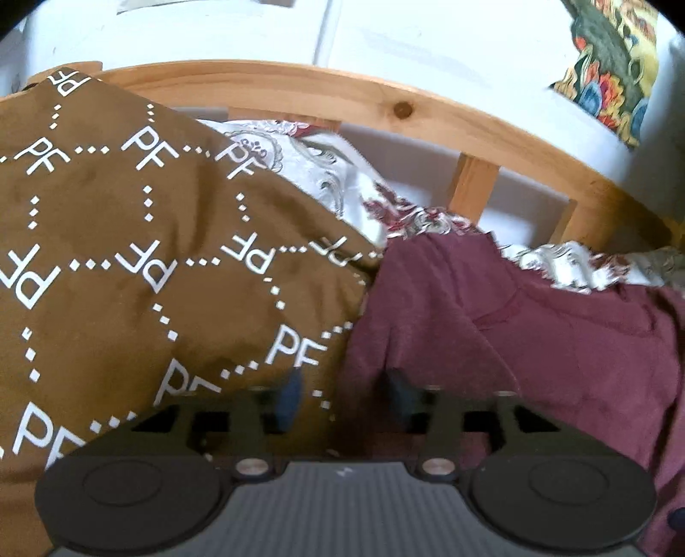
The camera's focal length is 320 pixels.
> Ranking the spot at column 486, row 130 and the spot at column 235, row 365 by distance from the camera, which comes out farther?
spot at column 486, row 130
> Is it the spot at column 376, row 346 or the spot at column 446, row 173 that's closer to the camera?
spot at column 376, row 346
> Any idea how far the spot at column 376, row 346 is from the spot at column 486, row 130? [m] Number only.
0.284
